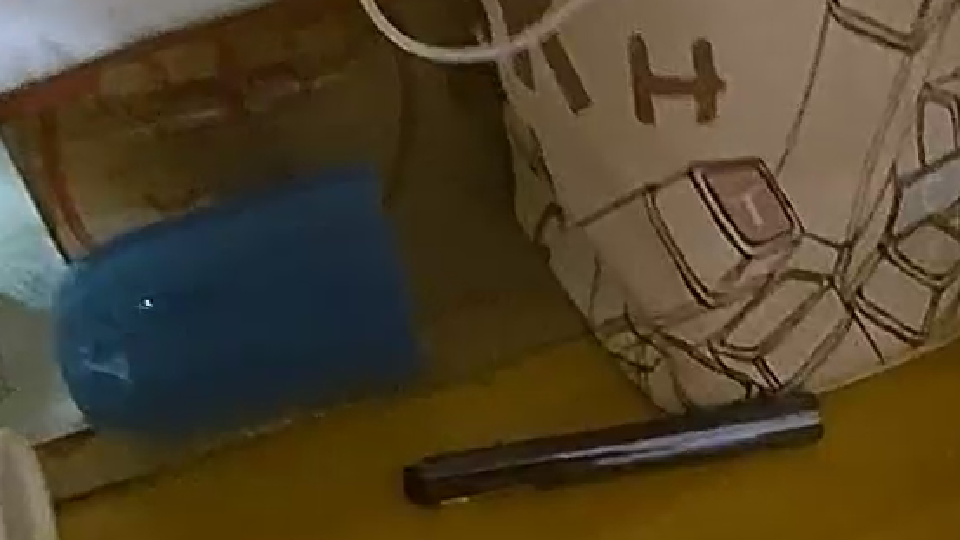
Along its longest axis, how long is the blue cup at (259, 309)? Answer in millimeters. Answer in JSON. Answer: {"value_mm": 106}
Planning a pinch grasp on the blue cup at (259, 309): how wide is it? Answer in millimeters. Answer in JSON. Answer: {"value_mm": 66}
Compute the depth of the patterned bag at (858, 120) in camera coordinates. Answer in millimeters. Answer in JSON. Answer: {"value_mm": 241}
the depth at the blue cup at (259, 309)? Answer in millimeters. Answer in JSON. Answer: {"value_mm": 306}
